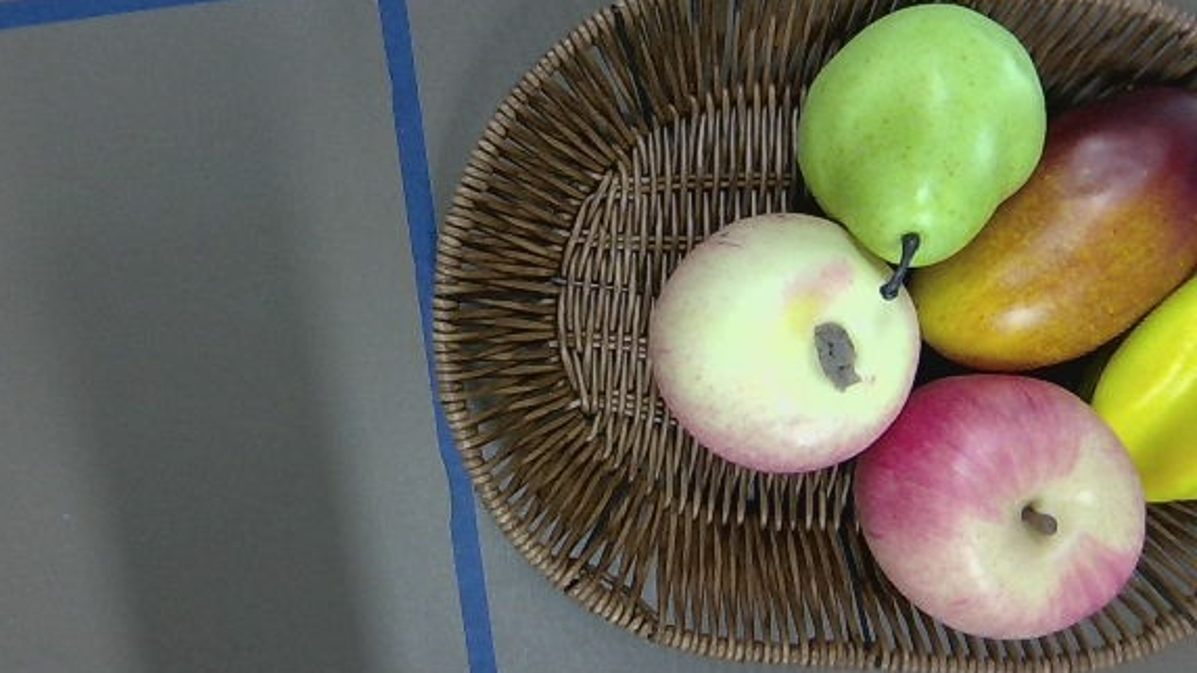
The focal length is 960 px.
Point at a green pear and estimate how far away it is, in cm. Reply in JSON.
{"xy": [920, 128], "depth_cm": 27.6}
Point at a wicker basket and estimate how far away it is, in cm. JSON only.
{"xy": [646, 136], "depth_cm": 34.8}
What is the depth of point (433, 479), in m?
0.360
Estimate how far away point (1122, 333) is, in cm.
29.8
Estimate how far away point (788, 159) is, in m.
0.349
